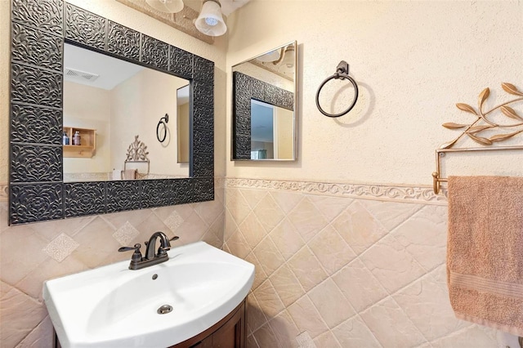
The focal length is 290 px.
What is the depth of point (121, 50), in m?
0.94
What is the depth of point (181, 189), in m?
1.10
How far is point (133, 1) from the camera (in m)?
0.97
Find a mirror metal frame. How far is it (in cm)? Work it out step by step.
Pixel: (265, 95)
Edge pixels: (241, 160), (279, 46)
Apparent span = sqrt((279 - 241)^2 + (160 - 46)^2) = 120 px
Actual span ≈ 50.0 cm
Distance from the camera = focal length * actual span / apparent span = 290 * 50.0 / 120 = 120.8 cm
